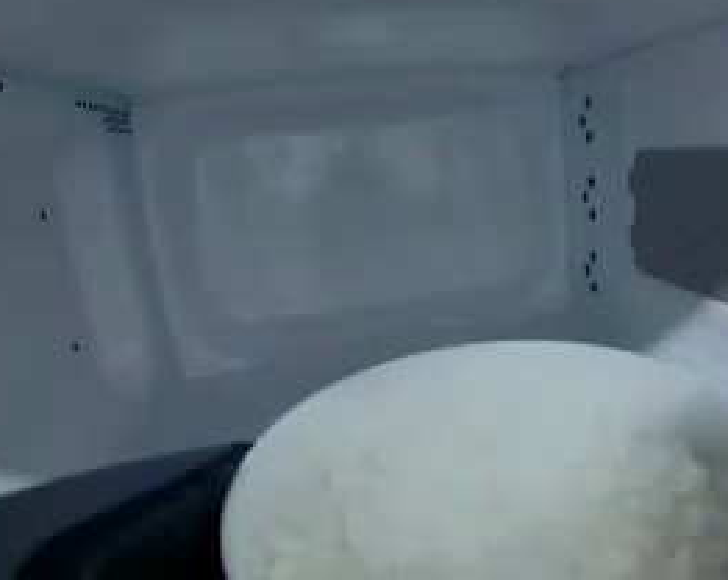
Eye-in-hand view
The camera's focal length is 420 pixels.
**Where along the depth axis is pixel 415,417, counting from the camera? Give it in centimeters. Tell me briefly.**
Pixel 415,417 sits 10.8 cm from the camera.

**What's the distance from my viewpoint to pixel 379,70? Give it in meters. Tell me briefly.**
Measured from the camera, pixel 379,70 is 0.230 m away.

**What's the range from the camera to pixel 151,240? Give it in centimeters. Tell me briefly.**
The range from the camera to pixel 151,240 is 26.0 cm.

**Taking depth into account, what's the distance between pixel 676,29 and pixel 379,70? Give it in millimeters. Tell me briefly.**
The segment joining pixel 676,29 and pixel 379,70 has a length of 164 mm.

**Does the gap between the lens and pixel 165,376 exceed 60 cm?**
nope

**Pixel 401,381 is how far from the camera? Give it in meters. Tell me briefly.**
The distance between the lens and pixel 401,381 is 0.111 m.

